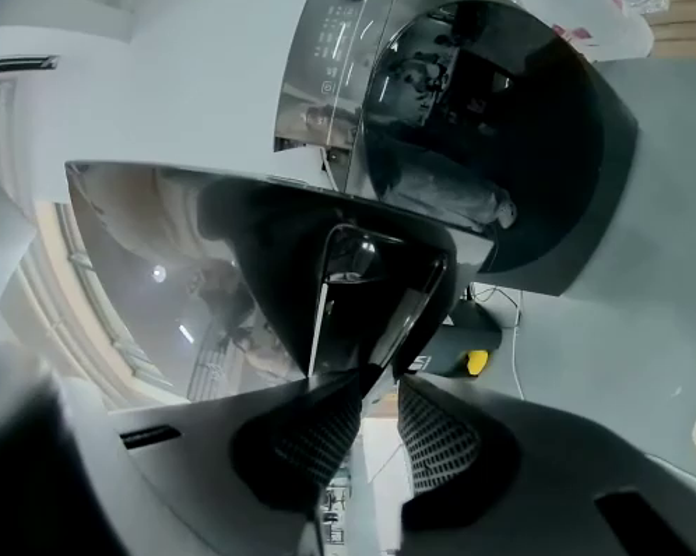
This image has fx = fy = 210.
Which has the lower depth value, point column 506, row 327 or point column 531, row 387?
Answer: Going with point column 531, row 387.
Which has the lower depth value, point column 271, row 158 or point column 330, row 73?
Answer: Going with point column 330, row 73.
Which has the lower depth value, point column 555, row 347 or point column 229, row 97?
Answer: Going with point column 555, row 347.
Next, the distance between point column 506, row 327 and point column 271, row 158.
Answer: The distance is about 1.368 meters.
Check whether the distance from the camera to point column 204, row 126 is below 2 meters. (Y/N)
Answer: Y
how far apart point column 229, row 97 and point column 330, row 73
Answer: I get 1.057 meters.
